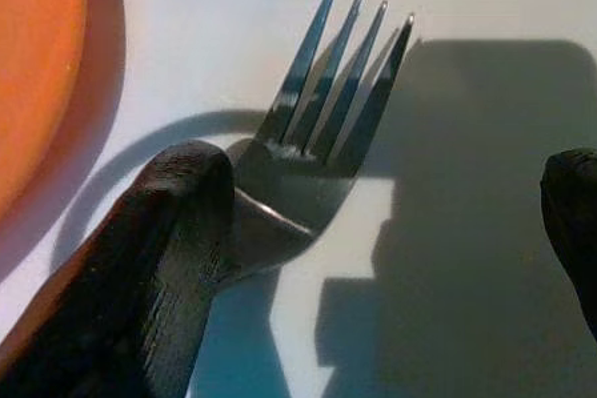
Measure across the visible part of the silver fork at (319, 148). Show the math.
Physical span ≈ 2.6 cm
Opposite edges: (266, 116), (356, 171)
Span in pixels = √((356 - 266)² + (171 - 116)²) = 105 px
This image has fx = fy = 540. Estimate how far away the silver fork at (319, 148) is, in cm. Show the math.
Depth = focal length · physical span / span in pixels = 540 · 2.6 / 105 = 13.4 cm
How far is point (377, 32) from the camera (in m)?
0.144
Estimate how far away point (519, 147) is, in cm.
12.6
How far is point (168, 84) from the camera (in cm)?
13.6
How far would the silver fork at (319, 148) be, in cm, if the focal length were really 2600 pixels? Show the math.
Depth = focal length · physical span / span in pixels = 2600 · 2.6 / 105 = 64.4 cm
